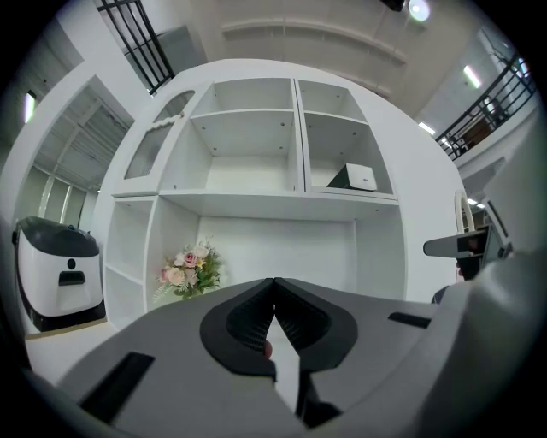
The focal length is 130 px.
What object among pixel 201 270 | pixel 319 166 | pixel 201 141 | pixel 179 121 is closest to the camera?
pixel 201 270

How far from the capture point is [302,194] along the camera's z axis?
0.285 meters

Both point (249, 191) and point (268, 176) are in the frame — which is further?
point (268, 176)

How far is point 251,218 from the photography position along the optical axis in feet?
1.727

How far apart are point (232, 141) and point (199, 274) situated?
0.522 m

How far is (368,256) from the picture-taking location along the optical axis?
1.326 ft

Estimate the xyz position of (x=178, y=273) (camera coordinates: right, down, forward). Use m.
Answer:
(-0.233, 0.138, 0.262)

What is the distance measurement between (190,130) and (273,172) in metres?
0.382

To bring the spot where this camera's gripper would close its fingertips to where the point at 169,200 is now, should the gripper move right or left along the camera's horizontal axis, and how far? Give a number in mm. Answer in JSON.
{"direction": "left", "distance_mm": 328}

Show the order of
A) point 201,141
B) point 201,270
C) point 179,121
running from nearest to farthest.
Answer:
1. point 201,270
2. point 179,121
3. point 201,141

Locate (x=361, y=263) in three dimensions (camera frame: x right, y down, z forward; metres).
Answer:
(0.356, 0.186, 0.439)

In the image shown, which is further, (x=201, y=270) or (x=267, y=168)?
(x=267, y=168)

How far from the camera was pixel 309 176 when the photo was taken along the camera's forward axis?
0.295 metres

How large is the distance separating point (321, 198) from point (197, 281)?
0.389m

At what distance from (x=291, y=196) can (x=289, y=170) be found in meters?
0.240

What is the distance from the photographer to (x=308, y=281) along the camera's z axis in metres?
0.465

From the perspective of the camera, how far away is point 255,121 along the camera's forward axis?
15.72 inches

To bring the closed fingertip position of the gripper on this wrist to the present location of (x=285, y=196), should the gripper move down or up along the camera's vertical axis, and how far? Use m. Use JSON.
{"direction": "up", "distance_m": 0.101}

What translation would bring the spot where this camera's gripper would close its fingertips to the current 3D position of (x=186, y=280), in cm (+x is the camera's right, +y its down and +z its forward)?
(-22.5, 10.5, 16.2)

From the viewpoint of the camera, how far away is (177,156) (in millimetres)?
347

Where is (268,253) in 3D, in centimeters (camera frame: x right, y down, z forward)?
(-1.5, 14.2, 49.3)

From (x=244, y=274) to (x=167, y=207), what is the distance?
358 millimetres

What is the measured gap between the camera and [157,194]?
291 mm

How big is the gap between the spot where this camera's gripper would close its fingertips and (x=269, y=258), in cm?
39.4

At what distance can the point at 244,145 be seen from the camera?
1.727 feet

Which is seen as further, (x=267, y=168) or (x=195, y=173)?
(x=267, y=168)

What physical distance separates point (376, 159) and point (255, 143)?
1.540 ft
